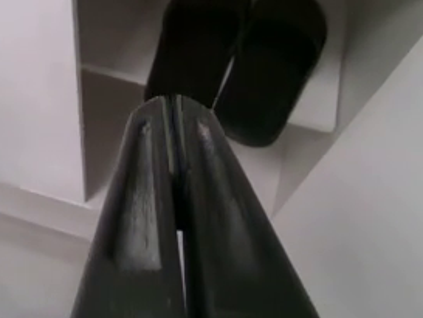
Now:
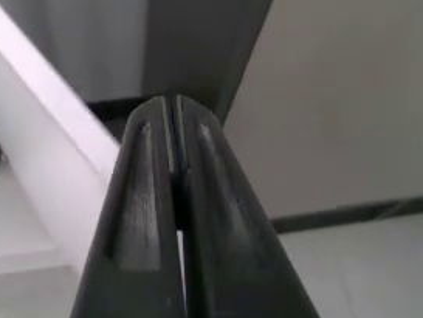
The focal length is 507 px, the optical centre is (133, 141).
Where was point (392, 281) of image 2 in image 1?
out of view
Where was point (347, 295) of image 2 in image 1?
out of view
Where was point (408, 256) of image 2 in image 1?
out of view
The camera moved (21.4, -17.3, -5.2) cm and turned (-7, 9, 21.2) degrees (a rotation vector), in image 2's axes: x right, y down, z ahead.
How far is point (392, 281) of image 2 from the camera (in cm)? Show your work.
Same point in image 1: out of view, so can't triangulate
Estimated depth ≈ 100.6 cm
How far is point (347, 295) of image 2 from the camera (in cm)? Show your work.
Same point in image 1: out of view, so can't triangulate
Estimated depth ≈ 99.1 cm
